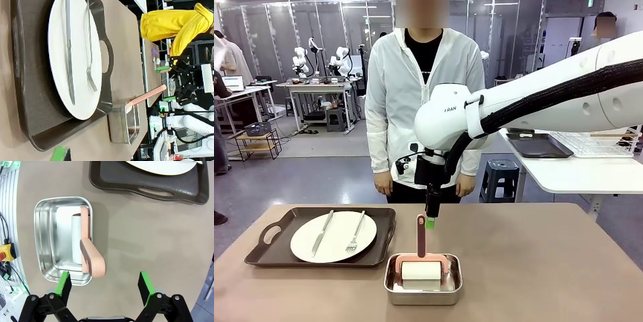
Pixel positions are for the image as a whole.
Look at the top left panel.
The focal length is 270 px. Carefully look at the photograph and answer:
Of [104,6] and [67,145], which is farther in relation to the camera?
[104,6]

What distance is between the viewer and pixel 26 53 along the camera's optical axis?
38.7 centimetres

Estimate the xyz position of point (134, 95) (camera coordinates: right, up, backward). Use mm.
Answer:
(112, -61, -1122)

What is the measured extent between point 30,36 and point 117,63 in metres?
0.520

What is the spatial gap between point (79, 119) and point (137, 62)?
2.404 feet

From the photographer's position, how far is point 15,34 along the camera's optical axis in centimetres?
33.4

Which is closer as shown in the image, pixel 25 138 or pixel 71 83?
pixel 25 138

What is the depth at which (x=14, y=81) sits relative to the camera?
1.169 feet

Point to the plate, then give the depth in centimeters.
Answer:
(74, 54), 52.7 centimeters

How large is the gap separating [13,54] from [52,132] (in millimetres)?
143

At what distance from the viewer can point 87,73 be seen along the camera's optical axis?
586 millimetres

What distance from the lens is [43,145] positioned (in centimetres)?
36.9

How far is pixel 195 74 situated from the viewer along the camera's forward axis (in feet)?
2.406

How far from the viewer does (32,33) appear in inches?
15.91

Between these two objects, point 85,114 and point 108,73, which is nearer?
point 85,114

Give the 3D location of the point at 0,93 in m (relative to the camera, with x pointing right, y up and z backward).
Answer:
(-0.136, -0.016, -0.325)

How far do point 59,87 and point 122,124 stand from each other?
0.315m

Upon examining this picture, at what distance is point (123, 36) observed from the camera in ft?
3.297
